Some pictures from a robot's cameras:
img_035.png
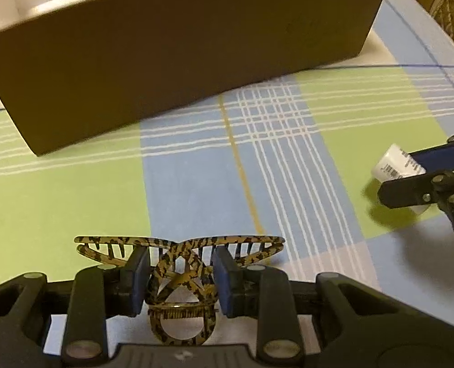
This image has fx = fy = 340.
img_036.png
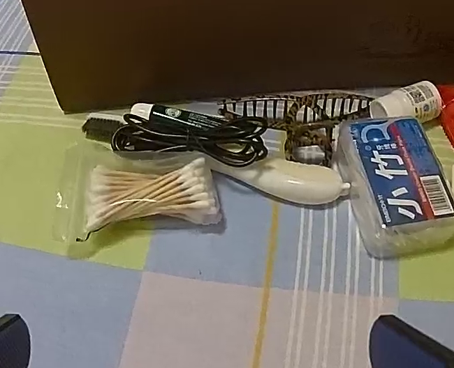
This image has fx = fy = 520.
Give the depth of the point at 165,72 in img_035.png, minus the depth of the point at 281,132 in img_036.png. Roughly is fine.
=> -108 mm
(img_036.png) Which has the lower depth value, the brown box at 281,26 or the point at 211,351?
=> The point at 211,351
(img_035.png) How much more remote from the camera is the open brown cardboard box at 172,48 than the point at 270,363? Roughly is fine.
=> Roughly 150 mm
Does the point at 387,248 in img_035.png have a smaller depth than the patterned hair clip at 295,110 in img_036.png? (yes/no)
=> Yes
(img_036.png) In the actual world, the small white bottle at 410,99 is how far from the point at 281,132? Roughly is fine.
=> Roughly 86 mm
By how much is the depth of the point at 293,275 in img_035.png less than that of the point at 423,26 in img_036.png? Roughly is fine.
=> 87 mm
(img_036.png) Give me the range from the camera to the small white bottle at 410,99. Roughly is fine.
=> Roughly 312 mm
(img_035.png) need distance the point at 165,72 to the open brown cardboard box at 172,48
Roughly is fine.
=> Roughly 20 mm
